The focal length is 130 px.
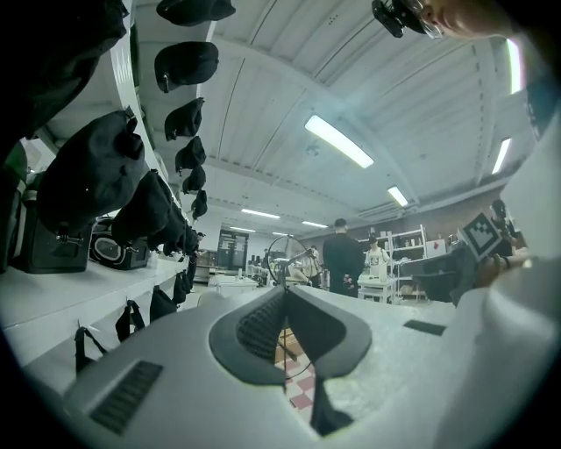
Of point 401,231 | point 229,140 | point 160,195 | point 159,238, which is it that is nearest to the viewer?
point 160,195

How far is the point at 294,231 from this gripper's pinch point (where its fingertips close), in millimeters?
4835

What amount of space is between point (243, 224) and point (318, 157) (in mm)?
3625

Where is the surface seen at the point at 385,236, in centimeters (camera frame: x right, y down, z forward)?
(319.3, 43.2, 349.0)

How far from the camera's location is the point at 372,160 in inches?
61.38

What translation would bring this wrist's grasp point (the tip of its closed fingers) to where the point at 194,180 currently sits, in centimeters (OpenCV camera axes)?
(-63.0, -35.2, 70.0)

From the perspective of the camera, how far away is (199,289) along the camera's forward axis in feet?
10.621

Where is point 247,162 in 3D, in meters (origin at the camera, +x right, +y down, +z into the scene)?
(-0.664, -1.149, 2.367)

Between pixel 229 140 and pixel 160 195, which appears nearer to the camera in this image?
pixel 160 195

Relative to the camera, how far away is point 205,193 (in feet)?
4.109

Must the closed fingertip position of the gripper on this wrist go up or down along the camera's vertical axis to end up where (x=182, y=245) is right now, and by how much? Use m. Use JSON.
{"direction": "down", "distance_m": 0.086}

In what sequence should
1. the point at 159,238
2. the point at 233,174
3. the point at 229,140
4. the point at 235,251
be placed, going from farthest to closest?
the point at 235,251, the point at 233,174, the point at 229,140, the point at 159,238

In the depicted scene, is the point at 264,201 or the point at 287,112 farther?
the point at 264,201

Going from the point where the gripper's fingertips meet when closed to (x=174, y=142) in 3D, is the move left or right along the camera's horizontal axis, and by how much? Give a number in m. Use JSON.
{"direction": "left", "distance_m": 0.673}

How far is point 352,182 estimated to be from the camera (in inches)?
107.89

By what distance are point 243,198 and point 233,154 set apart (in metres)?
1.775

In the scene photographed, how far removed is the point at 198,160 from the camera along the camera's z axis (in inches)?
24.16

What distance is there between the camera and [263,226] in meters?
5.045

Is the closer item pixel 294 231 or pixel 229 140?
pixel 229 140

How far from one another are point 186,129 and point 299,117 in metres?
1.585

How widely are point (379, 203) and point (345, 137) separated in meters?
3.162

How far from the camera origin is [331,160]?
7.157ft

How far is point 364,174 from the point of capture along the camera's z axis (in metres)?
2.408

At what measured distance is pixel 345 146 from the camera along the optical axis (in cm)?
141.5

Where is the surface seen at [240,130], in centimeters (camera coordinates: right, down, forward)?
(-61.1, -135.6, 166.5)

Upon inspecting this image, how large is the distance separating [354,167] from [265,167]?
5.750 feet

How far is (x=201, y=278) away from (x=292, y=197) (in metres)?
3.990
